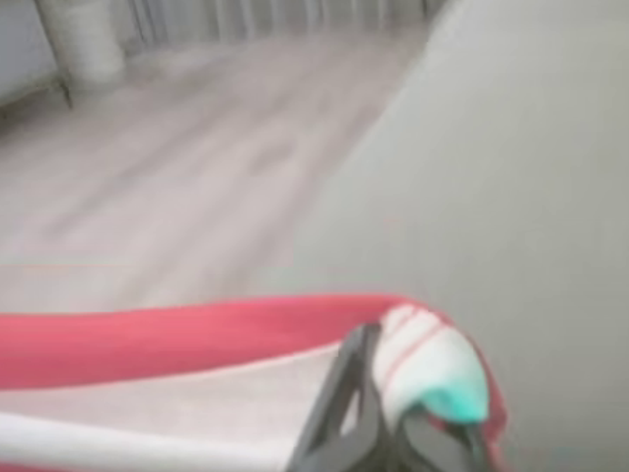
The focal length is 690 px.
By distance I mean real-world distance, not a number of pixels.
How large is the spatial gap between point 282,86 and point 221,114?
0.332 m

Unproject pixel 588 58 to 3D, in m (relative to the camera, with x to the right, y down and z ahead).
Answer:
(0.411, -0.266, 1.020)

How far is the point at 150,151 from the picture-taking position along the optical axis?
2.272m

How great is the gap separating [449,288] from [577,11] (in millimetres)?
1007

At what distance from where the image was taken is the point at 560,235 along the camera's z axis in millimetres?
565

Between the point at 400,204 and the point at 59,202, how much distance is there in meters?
1.505

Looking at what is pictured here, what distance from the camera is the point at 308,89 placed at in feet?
8.566

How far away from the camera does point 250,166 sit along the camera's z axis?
197.8 centimetres

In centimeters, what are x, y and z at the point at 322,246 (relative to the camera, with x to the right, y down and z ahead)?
(0.8, 1.1, 67.6)

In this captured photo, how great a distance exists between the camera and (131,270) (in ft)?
5.002

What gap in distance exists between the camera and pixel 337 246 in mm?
660

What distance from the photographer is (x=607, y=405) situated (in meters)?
0.408

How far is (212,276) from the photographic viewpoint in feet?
4.677

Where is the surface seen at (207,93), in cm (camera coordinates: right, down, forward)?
(-41.0, -54.9, 279.6)

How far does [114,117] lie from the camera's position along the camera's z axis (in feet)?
8.937

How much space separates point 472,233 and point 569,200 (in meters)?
0.100

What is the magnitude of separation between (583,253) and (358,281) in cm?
18.4
